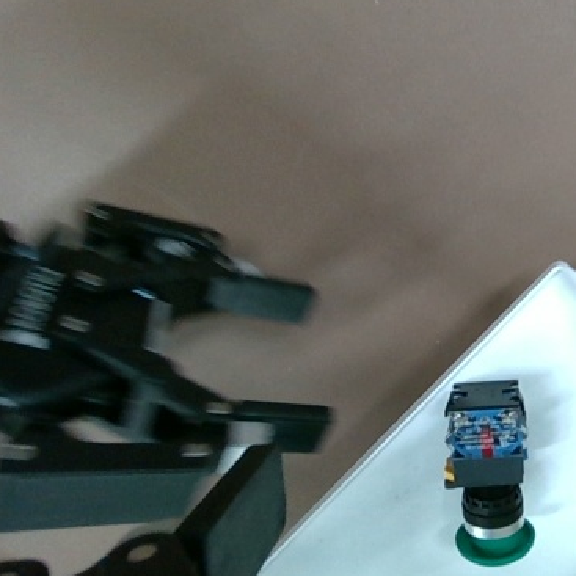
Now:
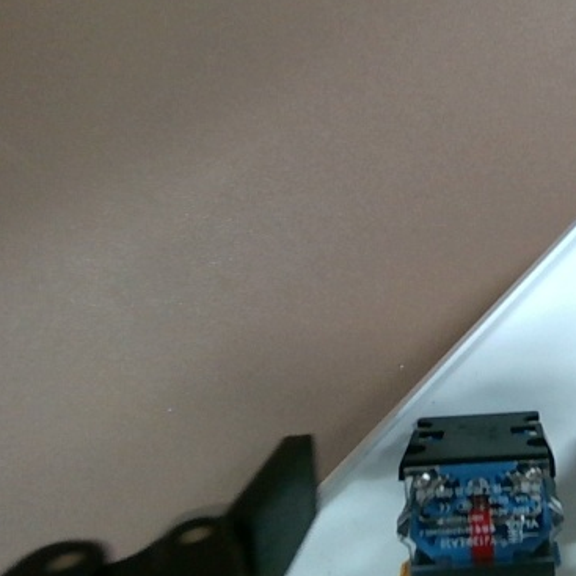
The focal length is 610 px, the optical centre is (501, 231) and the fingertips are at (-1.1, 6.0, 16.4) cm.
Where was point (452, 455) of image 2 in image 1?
[471, 405]
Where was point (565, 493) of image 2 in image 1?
[532, 423]
